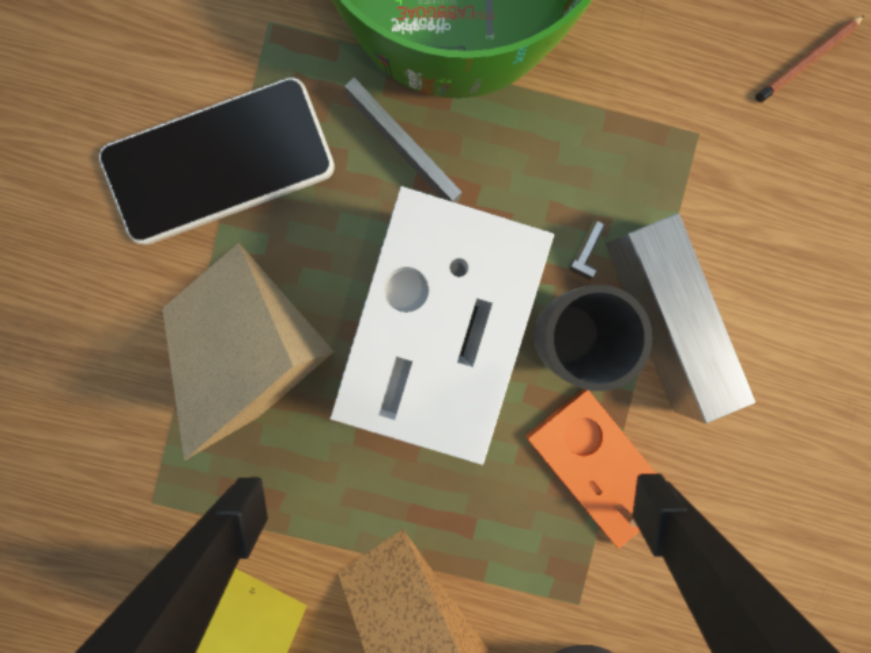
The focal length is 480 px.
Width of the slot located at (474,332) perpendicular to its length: 0.9 cm
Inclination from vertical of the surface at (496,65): 6 deg
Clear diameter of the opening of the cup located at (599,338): 5.2 cm
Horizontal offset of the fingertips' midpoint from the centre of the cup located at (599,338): 10.0 cm
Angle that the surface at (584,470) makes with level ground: 0 deg
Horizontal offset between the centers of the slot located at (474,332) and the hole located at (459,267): 3.6 cm
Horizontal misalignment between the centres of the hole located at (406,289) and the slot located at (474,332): 4.4 cm
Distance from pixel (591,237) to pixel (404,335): 15.6 cm
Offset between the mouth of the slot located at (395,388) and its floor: 1.8 cm
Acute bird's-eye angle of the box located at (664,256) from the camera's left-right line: 67 deg
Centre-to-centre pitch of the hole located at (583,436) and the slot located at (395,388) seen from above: 13.3 cm
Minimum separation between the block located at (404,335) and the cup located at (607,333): 1.4 cm
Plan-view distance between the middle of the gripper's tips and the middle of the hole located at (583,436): 10.7 cm
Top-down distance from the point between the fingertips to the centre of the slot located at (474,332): 4.7 cm
